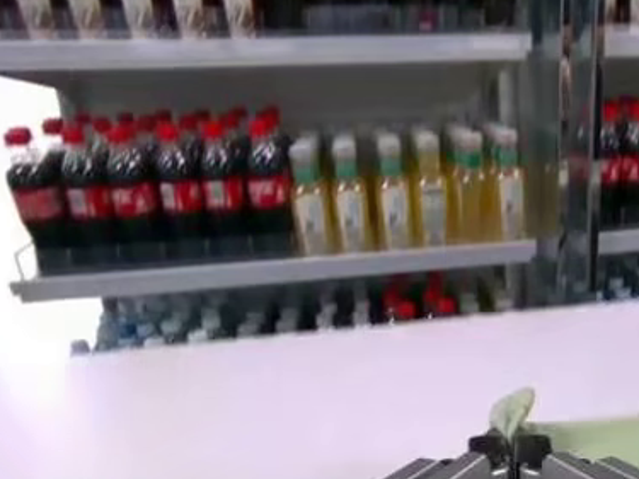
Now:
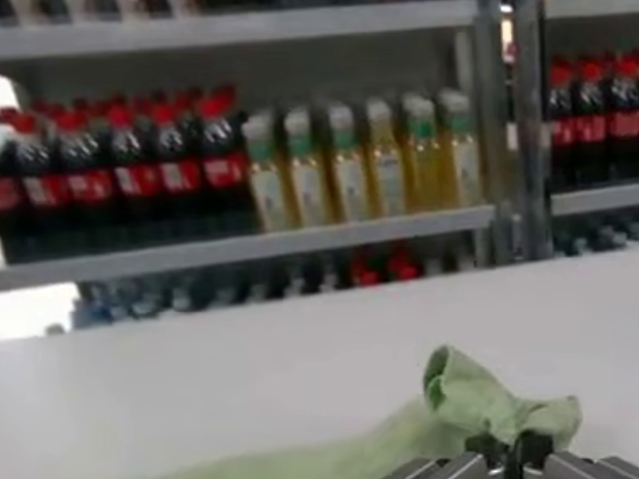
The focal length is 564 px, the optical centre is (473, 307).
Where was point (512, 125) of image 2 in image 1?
[561, 160]
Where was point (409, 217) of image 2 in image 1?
[450, 248]
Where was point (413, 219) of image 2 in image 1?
[453, 250]
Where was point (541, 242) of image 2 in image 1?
[582, 281]
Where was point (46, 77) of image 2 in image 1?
[92, 90]
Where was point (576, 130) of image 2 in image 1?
[623, 169]
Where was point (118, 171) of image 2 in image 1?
[162, 186]
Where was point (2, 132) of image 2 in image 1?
[48, 142]
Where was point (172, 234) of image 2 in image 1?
[210, 253]
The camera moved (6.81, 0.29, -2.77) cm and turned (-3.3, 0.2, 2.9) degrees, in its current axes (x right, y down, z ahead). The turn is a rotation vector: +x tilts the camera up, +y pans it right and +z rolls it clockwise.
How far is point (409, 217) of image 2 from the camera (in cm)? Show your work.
Same point in image 1: (450, 248)
Lens distortion: small
Without the rotation = (450, 248) rotated by (3.3, -0.2, -2.9) degrees = (444, 216)
Shift in x = 444 - 409 = 35 px
Pixels from centre = 444 - 473 = -29 px
Depth = (focal length · move right - pixels from centre · move ahead) / shift = (564 · 6.81 - (-29) · (-2.77)) / 35 = (3840.84 - 80.33) / 35 = 3760.51 / 35 = 107.4 cm
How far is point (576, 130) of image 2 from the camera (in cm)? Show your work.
Same point in image 1: (623, 169)
Lens distortion: small
Without the rotation = (623, 169) rotated by (3.3, -0.2, -2.9) degrees = (615, 127)
Shift in x = 615 - 576 = 39 px
Pixels from centre = 615 - 473 = 142 px
Depth = (focal length · move right - pixels from centre · move ahead) / shift = (564 · 6.81 - 142 · (-2.77)) / 39 = (3840.84 - (-393.34)) / 39 = 4234.18 / 39 = 108.6 cm
